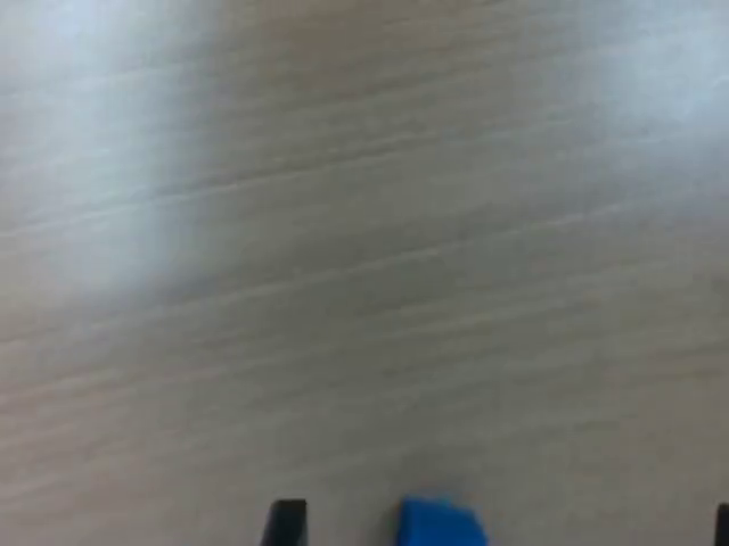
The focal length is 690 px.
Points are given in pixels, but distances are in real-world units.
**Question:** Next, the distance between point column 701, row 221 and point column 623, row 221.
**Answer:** 3 centimeters

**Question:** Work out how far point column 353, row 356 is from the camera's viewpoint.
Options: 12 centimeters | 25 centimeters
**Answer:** 25 centimeters

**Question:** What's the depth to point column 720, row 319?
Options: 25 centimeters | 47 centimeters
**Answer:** 25 centimeters

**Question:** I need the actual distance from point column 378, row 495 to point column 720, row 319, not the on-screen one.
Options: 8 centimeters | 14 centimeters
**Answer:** 14 centimeters

